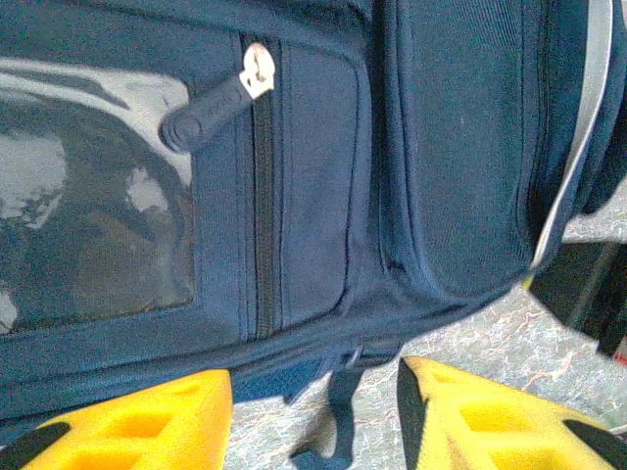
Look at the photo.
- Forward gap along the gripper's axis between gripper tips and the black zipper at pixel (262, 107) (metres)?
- Approximately 0.085 metres.
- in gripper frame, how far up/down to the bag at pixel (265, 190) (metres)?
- Up by 0.022 metres.
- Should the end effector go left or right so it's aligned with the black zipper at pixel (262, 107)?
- Left.
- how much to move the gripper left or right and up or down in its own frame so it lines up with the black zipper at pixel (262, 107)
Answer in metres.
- Left by 0.020 metres and up by 0.052 metres.
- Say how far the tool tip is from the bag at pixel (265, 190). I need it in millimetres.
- Approximately 80 millimetres.
